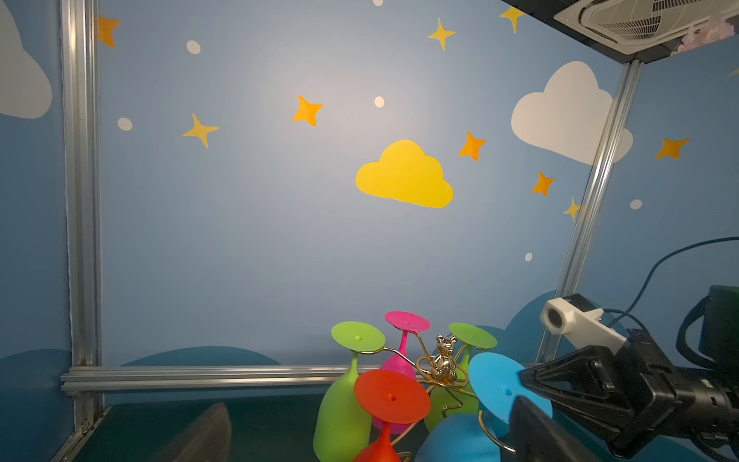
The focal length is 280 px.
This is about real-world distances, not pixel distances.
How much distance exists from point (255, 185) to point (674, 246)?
962 millimetres

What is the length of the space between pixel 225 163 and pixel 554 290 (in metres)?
0.967

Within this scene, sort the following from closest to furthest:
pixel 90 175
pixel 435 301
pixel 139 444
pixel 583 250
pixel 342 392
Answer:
pixel 342 392, pixel 139 444, pixel 90 175, pixel 435 301, pixel 583 250

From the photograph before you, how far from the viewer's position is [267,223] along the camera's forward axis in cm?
60.1

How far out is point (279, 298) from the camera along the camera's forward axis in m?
0.634

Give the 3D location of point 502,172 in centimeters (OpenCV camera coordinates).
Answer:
(34.8, -13.8, 74.4)

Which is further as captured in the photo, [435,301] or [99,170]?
[435,301]

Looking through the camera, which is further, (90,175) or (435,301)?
(435,301)

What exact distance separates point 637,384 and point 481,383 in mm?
116

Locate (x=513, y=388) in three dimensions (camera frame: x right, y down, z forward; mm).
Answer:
(130, 132, 242)

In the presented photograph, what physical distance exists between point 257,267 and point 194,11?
447 millimetres

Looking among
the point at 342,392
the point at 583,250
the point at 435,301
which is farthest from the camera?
the point at 583,250

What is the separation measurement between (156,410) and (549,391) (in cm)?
69.0

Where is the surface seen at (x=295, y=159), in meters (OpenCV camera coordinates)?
(-0.157, -0.136, 0.596)

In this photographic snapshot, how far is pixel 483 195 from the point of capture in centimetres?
73.9

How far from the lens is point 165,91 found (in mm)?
523

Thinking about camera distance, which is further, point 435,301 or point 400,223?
point 435,301

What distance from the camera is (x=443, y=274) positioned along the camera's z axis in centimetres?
74.4

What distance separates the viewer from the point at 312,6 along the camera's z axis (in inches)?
22.08

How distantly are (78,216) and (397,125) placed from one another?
62.9cm

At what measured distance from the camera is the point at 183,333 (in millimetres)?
590

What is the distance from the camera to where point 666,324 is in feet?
2.113

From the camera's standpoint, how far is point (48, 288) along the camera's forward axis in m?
0.460
